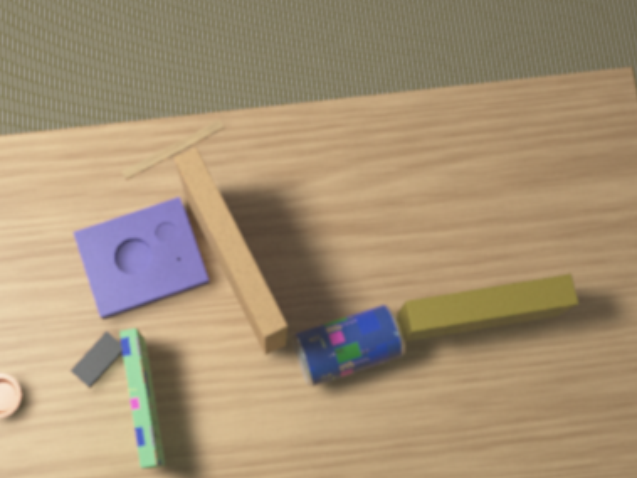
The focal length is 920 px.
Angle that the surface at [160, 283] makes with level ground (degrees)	0°
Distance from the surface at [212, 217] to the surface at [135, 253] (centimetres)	17.6 centimeters
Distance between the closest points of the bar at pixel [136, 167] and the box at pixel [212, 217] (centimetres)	5.7 centimeters
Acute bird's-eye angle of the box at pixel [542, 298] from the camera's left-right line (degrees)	10°
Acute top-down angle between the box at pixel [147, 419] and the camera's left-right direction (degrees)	79°
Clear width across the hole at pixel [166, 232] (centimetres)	2.7 centimeters
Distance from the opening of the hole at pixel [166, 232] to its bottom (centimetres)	0.5 centimeters
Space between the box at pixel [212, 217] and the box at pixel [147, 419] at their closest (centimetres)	12.3 centimeters
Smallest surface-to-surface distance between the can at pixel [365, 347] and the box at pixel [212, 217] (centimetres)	0.8 centimeters
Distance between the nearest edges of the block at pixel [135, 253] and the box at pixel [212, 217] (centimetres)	0.8 centimeters
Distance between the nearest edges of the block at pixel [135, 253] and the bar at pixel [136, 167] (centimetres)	5.0 centimeters
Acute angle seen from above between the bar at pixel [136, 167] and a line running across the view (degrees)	30°
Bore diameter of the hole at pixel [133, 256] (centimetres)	4.7 centimeters
